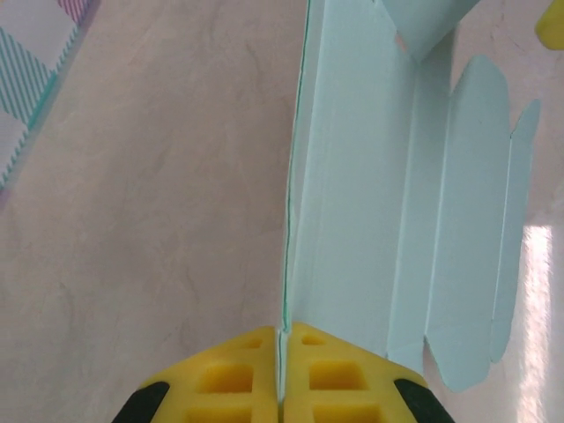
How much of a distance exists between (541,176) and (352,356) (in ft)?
1.12

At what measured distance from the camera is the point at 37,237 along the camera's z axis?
1.284 ft

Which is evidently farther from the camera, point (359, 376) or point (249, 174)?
point (249, 174)

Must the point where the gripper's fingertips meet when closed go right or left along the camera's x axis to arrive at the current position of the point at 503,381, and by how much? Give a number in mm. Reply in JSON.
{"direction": "right", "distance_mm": 180}

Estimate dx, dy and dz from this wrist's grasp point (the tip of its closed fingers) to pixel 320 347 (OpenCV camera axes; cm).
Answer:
(0.9, -0.5, -1.7)

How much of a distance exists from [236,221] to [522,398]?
28.4cm

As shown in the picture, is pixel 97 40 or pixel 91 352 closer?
pixel 91 352

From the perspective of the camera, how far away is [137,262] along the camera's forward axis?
36.1 centimetres

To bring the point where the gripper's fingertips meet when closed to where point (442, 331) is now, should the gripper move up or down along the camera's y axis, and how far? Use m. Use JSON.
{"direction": "down", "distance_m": 0.052}

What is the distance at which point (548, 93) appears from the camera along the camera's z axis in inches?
13.47

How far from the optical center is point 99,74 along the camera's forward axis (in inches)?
17.95

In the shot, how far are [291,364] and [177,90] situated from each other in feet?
1.37

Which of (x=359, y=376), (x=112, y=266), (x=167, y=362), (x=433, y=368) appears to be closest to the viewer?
(x=359, y=376)

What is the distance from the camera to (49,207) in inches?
15.81

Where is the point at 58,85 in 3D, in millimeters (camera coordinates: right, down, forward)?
(-302, -175, 473)

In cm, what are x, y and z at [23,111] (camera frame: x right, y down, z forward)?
(-33.7, -13.4, 45.5)

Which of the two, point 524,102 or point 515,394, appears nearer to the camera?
point 515,394

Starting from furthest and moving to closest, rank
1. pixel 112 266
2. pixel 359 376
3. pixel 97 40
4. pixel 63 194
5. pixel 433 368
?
pixel 97 40 → pixel 63 194 → pixel 112 266 → pixel 433 368 → pixel 359 376

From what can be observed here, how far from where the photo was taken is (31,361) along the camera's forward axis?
0.35 m

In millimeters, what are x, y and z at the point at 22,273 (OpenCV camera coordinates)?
(-283, 68, 380)

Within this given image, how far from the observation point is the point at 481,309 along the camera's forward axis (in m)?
0.27

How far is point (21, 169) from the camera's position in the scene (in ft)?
1.41

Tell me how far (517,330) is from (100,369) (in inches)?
14.85

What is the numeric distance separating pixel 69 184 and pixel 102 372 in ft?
0.71

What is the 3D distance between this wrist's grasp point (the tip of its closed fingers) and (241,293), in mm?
245

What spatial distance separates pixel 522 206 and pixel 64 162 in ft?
1.63

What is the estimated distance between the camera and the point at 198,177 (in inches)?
14.97
